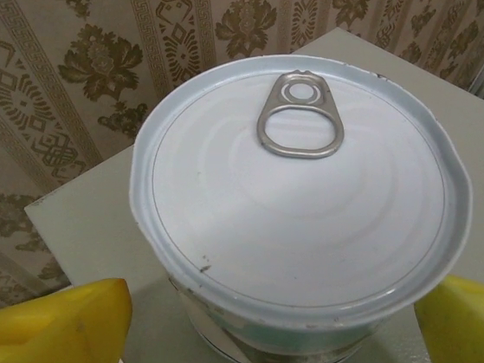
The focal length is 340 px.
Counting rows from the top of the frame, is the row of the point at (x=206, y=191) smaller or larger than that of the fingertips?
smaller
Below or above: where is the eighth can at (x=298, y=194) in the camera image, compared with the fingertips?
above
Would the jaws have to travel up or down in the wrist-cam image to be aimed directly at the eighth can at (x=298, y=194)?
up
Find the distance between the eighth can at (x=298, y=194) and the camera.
approximately 2.8 inches
